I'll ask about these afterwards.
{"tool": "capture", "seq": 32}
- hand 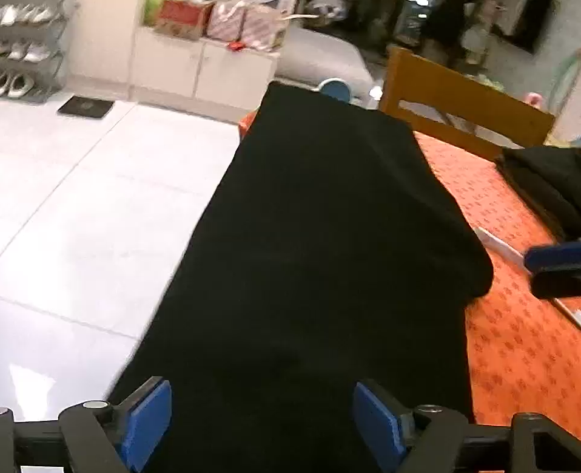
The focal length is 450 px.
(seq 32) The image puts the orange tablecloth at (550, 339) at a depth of 16 inches.
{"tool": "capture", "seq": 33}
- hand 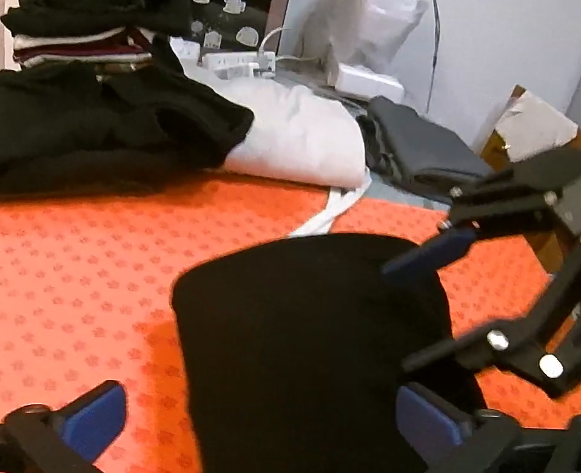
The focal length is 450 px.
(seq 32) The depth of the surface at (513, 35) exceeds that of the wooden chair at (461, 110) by 114 inches.
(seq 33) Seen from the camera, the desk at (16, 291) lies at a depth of 13 inches.
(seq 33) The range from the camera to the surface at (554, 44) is 48 inches.
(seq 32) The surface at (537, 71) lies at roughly 135 inches from the camera.
